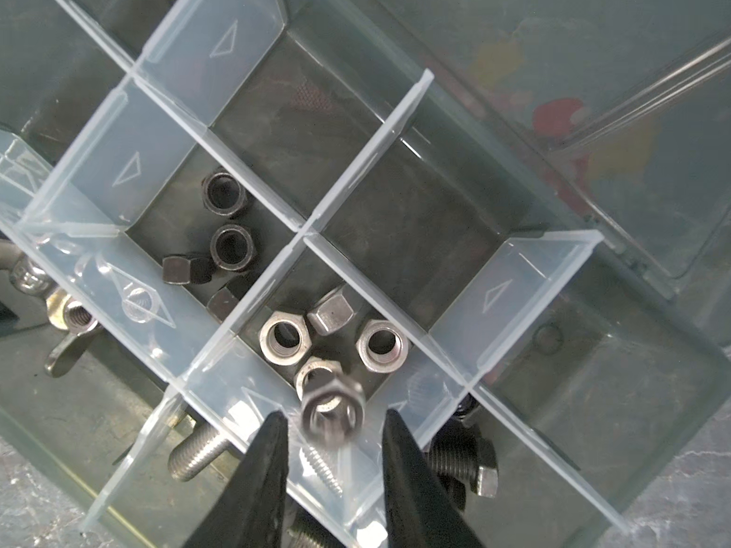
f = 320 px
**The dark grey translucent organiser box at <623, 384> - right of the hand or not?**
yep

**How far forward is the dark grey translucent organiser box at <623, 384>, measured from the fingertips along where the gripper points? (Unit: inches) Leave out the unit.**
2.1

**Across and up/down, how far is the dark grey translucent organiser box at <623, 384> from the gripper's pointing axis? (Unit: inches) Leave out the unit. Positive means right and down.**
5.9, 1.6

